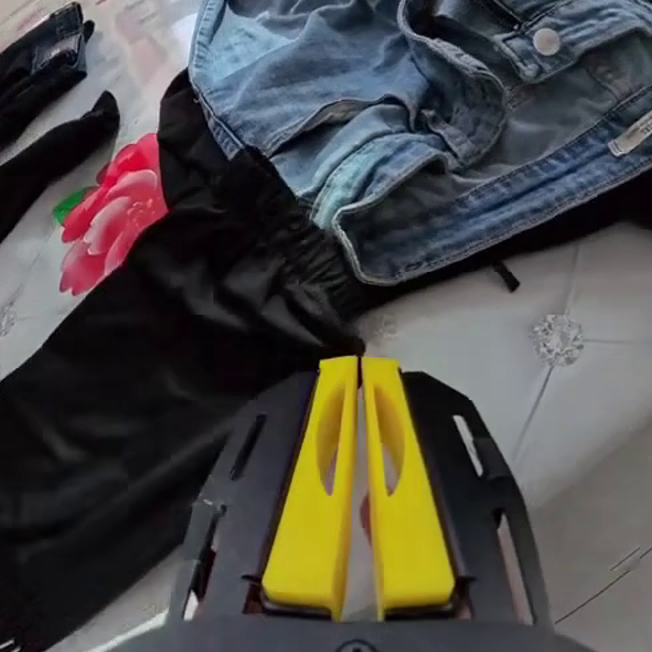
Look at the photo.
Q1. What's the depth of the spot at (x=356, y=278) in this frame? No need to be exact. Tell me briefly.
A1. Approximately 231 mm.

Q2. What's the depth of the spot at (x=491, y=206) in this frame? No need to be exact. Tell me briefly.
A2. Approximately 222 mm.

Q3. What's the depth of the spot at (x=566, y=286) in this frame? No need to be exact. Tell me briefly.
A3. Approximately 227 mm.

Q4. What's the depth of the spot at (x=342, y=180) in this frame? No need to be exact. Tell me briefly.
A4. Approximately 220 mm.

Q5. What's the depth of the spot at (x=123, y=203) in this frame? No need to be exact. Tell me briefly.
A5. Approximately 327 mm.

Q6. What's the depth of the spot at (x=523, y=391) in this frame? No need to be exact. Tell me briefly.
A6. Approximately 210 mm.

Q7. What's the depth of the spot at (x=516, y=415) in this frame? No need to be exact. Tell me briefly.
A7. About 206 mm from the camera.

Q8. What is the true 3D distance from the spot at (x=516, y=415) to the spot at (x=356, y=278)? No need to be exact. Tell me briefly.
A8. Somewhere around 131 mm.

